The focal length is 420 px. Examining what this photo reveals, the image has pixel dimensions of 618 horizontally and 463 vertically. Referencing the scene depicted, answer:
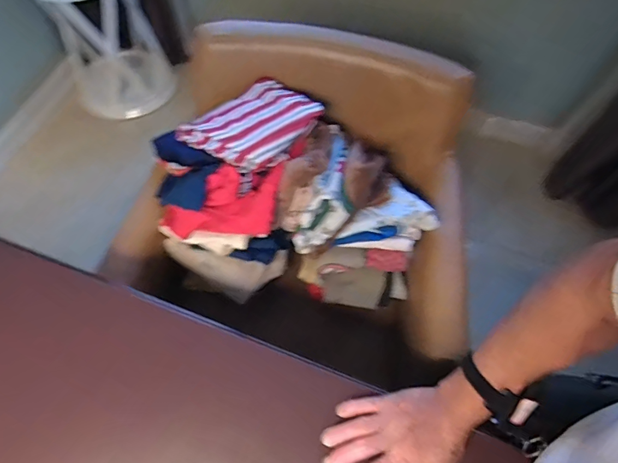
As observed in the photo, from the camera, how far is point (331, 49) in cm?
87.0

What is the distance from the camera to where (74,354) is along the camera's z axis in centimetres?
64.0

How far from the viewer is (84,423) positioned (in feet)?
1.982

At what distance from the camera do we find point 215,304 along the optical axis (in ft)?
3.118

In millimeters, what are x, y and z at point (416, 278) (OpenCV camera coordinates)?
(232, 101, 904)

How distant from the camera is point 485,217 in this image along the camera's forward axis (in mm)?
1599

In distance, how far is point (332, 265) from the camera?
86.1 cm

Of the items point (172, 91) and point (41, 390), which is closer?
point (41, 390)

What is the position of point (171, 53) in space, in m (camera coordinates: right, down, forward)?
(-0.593, -0.768, 1.813)

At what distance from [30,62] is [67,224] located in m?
0.645

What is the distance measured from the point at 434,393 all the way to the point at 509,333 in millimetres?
144

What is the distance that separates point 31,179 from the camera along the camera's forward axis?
169.7 cm

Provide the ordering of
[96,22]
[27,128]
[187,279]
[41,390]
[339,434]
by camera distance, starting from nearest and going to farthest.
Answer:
[339,434] → [41,390] → [187,279] → [96,22] → [27,128]

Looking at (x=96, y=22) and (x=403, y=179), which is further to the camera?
(x=96, y=22)

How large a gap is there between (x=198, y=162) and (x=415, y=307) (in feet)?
1.722

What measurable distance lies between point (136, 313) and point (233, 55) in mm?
581

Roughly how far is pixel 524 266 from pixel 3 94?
2113 mm

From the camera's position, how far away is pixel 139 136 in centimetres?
196.1

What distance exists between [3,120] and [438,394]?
1843 mm

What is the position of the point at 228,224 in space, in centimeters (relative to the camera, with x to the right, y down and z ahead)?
(-15.4, -1.3, 80.5)

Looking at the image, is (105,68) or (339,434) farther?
(105,68)

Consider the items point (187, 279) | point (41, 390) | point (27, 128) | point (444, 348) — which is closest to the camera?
point (41, 390)

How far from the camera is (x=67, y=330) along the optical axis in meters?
0.648
